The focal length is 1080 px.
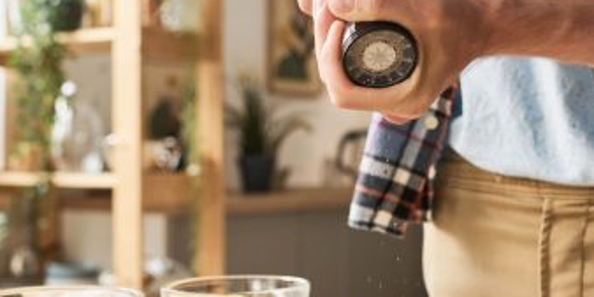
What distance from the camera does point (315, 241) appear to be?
4.03 metres

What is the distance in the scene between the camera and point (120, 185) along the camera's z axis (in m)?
3.01

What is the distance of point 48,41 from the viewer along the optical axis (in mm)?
3231

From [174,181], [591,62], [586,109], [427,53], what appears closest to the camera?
[427,53]

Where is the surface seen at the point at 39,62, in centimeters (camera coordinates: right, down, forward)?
(-76, -25, 327)

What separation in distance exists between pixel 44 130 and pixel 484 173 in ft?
7.61

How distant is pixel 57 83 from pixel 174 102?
1.55 feet

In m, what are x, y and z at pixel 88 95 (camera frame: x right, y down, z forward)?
(-0.73, -0.18, 3.86)

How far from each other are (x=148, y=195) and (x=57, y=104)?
57 centimetres

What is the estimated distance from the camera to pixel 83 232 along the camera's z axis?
12.5 feet

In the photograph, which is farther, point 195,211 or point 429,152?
point 195,211

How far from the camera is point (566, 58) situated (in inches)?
38.0

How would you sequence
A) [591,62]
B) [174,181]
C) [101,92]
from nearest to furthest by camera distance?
[591,62] < [174,181] < [101,92]

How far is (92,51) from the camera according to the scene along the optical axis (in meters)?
3.40

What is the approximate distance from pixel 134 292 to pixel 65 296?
100 mm

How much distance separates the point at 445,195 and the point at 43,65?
217 cm

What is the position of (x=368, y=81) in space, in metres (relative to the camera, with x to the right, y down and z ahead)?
(0.05, -0.05, 0.83)

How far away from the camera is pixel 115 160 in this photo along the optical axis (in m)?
3.03

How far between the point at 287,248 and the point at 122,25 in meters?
1.22

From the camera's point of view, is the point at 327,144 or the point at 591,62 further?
the point at 327,144

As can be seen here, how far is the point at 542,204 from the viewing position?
1.23 metres

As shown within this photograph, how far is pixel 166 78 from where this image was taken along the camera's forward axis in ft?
12.5

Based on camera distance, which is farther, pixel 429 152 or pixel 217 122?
pixel 217 122
